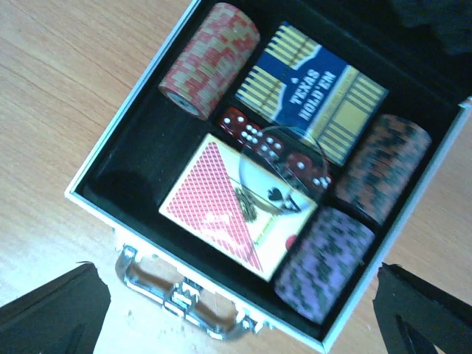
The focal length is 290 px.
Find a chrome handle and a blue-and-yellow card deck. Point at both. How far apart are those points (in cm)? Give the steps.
Chrome handle: pixel (179, 300), depth ≈ 20.2 cm
Blue-and-yellow card deck: pixel (299, 85), depth ≈ 20.5 cm
Offset in the image plane ≈ 17.4 cm
Depth offset = 20.5 − 20.2 = 0.3 cm
Straight-line distance = √(offset in the image plane² + depth offset²) = √(17.4² + 0.3²) = 17.4 cm
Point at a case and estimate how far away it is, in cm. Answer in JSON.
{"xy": [143, 151], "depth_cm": 20.4}
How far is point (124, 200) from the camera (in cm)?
19.2
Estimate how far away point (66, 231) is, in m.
0.217
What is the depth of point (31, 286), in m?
0.214
